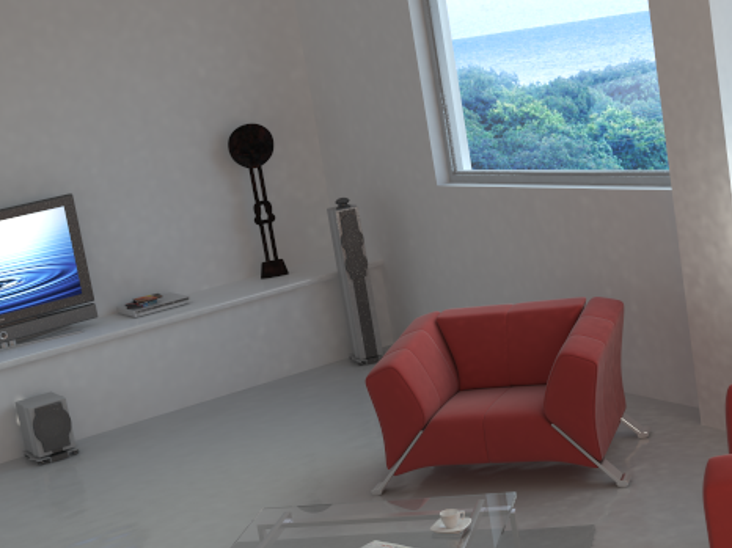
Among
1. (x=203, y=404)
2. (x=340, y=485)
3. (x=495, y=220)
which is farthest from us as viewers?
(x=203, y=404)

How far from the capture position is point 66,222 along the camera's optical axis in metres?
9.33

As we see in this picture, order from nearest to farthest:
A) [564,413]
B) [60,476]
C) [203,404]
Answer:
1. [564,413]
2. [60,476]
3. [203,404]

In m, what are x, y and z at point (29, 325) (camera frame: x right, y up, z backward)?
(-2.27, -0.35, -9.23)

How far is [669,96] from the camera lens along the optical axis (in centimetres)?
705

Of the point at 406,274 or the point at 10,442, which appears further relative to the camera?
the point at 406,274

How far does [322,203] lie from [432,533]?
5228 mm

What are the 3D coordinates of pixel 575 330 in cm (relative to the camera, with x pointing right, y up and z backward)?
(102, -28, -693)

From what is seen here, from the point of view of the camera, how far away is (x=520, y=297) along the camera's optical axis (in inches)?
348

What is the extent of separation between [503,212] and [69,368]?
9.78ft

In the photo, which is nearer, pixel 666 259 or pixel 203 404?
pixel 666 259

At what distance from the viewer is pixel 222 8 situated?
33.1 feet

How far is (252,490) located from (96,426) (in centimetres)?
205

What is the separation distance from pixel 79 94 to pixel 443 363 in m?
3.66

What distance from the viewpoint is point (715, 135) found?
685cm

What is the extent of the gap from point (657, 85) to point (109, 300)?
165 inches

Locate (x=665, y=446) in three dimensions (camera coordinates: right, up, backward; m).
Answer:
(1.50, -0.87, -7.16)

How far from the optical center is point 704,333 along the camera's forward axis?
7.23 meters

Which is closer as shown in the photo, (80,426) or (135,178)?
(80,426)

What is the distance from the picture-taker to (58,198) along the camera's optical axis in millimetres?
9281

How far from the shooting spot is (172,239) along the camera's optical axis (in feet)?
32.8

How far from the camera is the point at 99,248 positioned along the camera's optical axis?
972 centimetres

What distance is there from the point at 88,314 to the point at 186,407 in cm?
92
